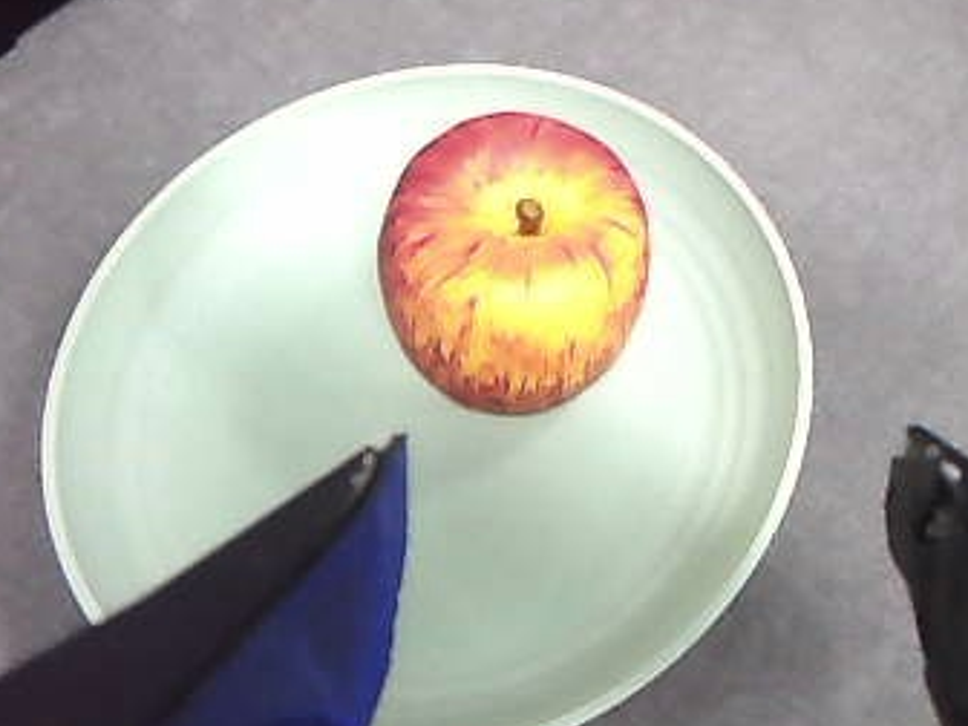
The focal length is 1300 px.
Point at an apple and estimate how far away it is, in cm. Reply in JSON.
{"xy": [520, 226], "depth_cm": 32.0}
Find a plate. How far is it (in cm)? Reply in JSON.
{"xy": [583, 534], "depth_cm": 33.9}
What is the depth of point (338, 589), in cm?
10.6
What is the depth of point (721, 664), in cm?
32.6
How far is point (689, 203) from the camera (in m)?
0.379
